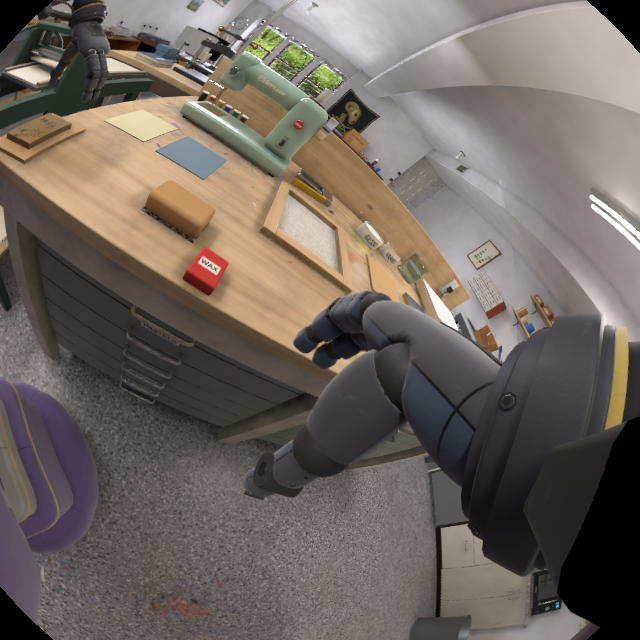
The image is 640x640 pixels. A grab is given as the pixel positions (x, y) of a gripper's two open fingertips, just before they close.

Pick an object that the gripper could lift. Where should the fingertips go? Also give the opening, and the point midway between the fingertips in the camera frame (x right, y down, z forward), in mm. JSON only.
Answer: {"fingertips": [[185, 260], [224, 286]], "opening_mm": 65, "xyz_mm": [-155, -63, 309]}

